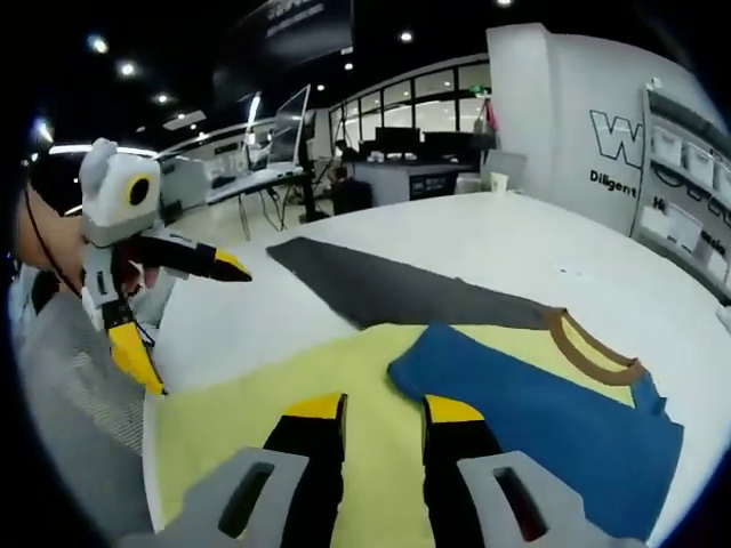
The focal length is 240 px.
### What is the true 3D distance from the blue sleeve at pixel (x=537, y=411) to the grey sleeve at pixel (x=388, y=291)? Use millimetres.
208 mm

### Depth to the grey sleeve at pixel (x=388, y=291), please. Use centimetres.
29.1 cm

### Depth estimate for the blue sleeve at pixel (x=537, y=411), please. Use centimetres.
13.6 cm

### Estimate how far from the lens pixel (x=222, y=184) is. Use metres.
0.650 m

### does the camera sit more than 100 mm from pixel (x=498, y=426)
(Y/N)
Y

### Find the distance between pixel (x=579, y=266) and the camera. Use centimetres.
32.5 cm

